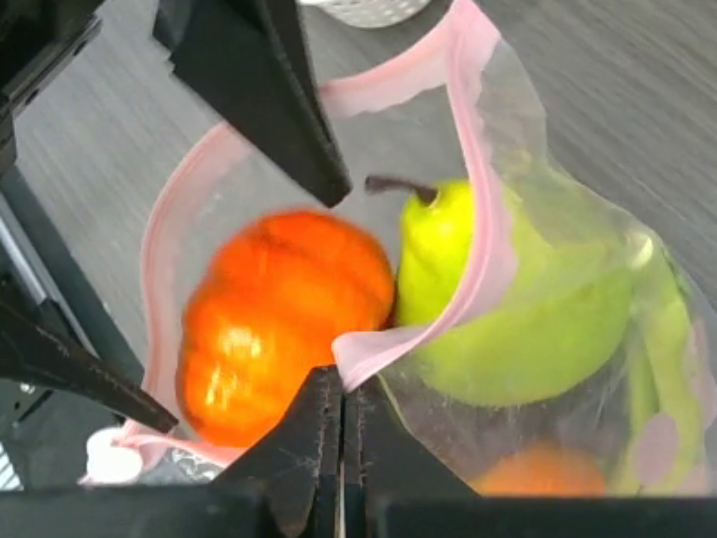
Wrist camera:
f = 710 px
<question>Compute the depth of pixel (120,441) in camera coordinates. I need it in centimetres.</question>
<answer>20 centimetres or so.</answer>
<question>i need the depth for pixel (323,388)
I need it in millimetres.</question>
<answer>It's 127 millimetres away.</answer>
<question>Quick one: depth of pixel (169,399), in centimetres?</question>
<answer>It's roughly 21 centimetres from the lens.</answer>
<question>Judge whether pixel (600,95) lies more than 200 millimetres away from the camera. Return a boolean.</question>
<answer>True</answer>
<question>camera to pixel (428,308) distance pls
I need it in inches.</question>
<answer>Somewhere near 8 inches.</answer>
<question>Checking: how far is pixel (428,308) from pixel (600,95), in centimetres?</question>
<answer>Just about 29 centimetres.</answer>
